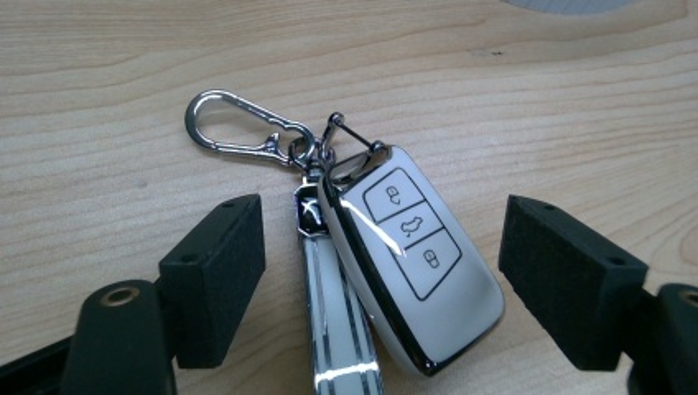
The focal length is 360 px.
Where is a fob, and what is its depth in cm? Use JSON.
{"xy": [417, 272], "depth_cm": 9.9}
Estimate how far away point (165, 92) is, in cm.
13.4
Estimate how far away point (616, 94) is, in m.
0.169
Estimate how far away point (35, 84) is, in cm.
12.8
